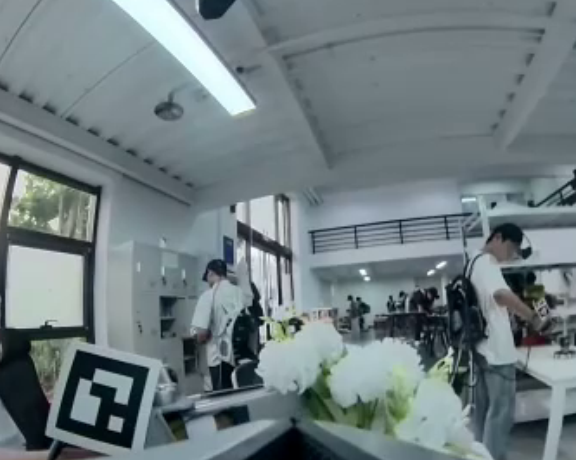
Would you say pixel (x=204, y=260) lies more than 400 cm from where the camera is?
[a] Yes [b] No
[b]
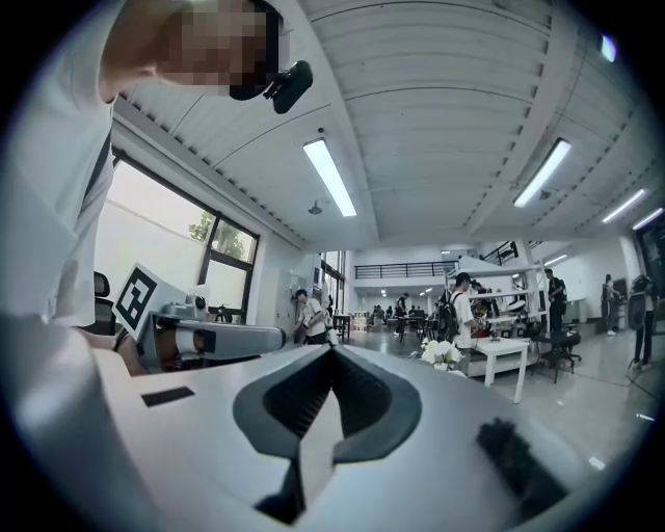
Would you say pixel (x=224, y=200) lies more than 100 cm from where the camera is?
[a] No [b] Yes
[b]
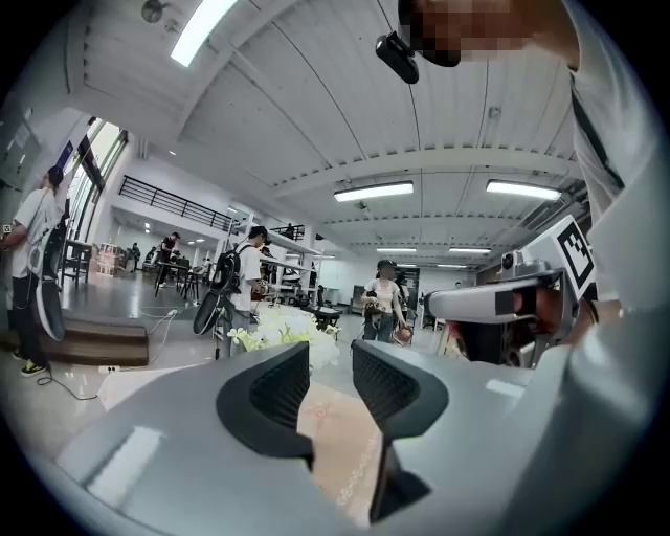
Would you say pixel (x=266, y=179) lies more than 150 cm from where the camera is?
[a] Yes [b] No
[a]
